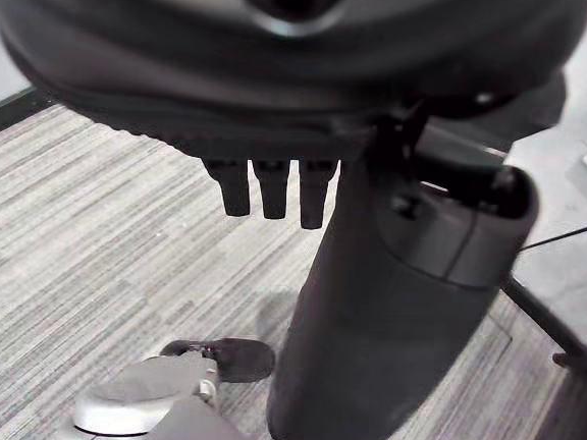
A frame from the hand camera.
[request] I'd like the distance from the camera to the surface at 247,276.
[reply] 586 millimetres.
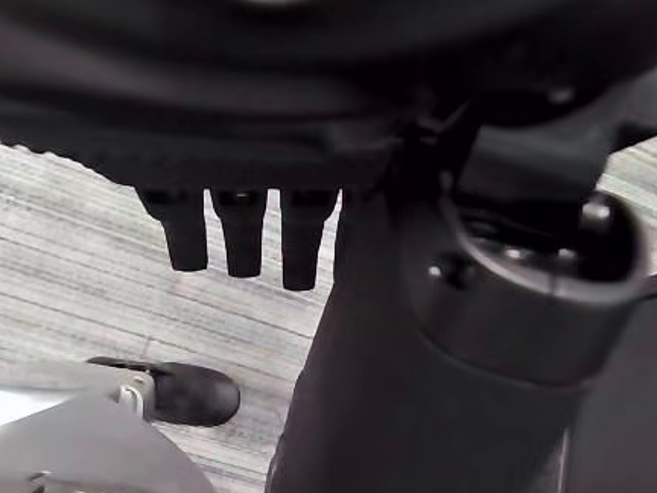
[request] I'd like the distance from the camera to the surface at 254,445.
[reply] 548 millimetres.
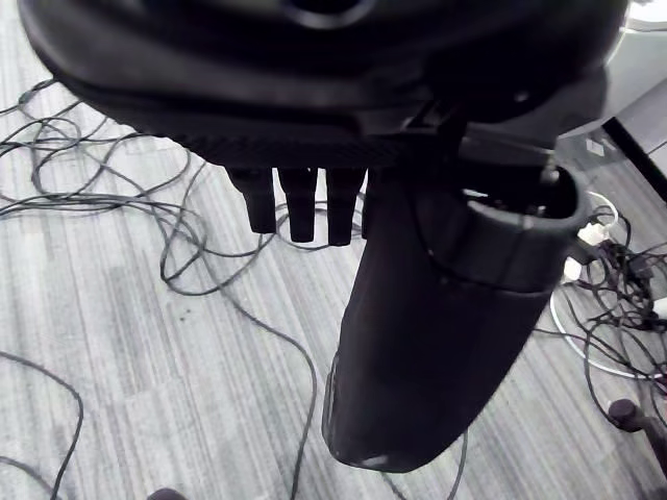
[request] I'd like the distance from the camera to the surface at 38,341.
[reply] 527 millimetres.
